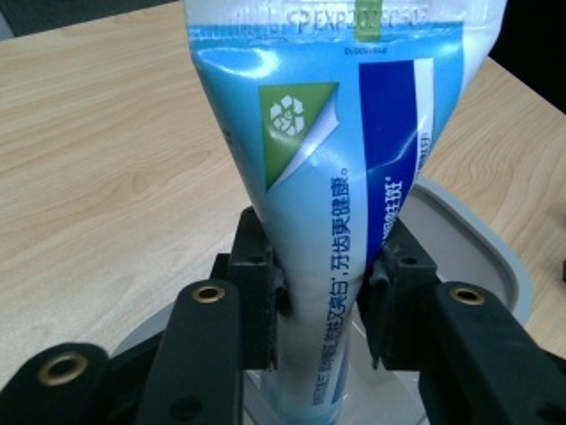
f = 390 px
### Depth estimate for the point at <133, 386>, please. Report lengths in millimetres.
That's 63 millimeters.

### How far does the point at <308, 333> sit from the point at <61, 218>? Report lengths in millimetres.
About 212 millimeters, straight-line.

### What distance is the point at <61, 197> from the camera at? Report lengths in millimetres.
Maybe 247 millimeters.

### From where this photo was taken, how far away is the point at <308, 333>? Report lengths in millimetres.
Approximately 88 millimeters.

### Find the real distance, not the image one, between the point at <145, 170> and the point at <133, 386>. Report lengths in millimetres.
I'd say 227 millimeters.

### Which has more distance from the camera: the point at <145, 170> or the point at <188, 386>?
That's the point at <145, 170>.

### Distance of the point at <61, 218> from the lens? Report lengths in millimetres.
239 millimeters from the camera.

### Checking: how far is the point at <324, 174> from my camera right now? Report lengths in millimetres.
Its depth is about 69 millimeters.

